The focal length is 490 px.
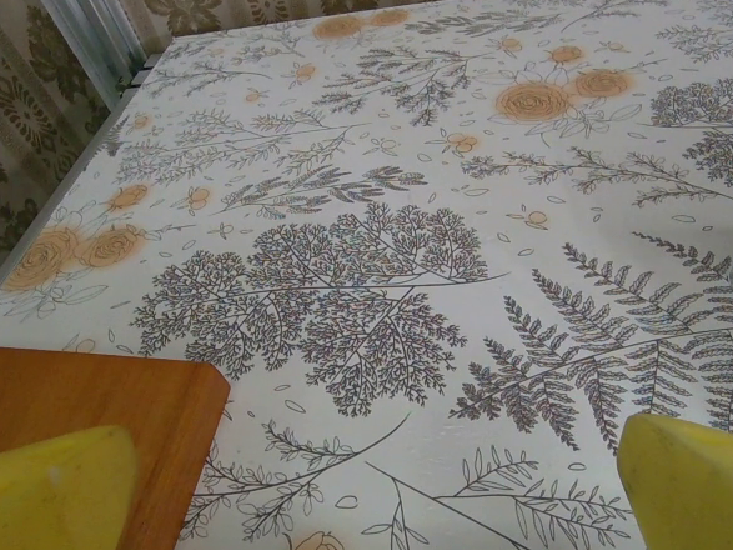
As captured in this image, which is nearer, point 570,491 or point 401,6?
point 570,491

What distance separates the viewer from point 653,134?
0.784ft

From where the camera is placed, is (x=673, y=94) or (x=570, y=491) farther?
(x=673, y=94)

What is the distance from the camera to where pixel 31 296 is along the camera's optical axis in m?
0.237

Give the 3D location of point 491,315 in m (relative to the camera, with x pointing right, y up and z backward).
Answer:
(0.048, -0.016, -0.188)

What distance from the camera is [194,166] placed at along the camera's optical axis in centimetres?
28.5

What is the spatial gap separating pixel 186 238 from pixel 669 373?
0.217m

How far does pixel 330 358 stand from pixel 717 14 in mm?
324

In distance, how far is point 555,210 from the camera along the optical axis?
0.217m

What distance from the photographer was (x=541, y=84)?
0.283m

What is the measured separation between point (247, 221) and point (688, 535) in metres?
0.214

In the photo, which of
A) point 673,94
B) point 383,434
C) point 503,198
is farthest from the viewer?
point 673,94

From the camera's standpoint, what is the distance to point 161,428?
16.5 centimetres

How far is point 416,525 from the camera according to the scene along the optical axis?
14.6 centimetres

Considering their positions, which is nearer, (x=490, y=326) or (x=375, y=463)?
(x=375, y=463)

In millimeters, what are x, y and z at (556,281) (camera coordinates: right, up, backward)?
(76, -3, -193)

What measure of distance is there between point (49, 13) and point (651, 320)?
1.541 ft

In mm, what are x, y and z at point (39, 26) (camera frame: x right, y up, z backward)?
(-255, 193, -373)

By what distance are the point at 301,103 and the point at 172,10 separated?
0.198 meters

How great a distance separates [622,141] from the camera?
0.239 metres

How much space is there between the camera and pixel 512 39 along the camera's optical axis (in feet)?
1.053

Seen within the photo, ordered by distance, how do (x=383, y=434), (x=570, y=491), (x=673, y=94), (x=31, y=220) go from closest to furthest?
(x=570, y=491) → (x=383, y=434) → (x=673, y=94) → (x=31, y=220)

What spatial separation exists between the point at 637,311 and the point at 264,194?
18.3 centimetres
